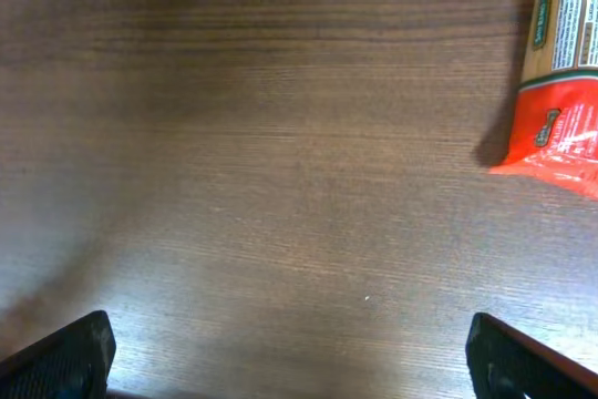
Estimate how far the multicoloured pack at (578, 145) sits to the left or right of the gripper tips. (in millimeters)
right 169 mm
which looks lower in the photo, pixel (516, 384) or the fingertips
pixel (516, 384)
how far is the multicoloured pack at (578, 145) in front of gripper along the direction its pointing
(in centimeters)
13.3 cm
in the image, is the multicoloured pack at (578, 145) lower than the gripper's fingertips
no
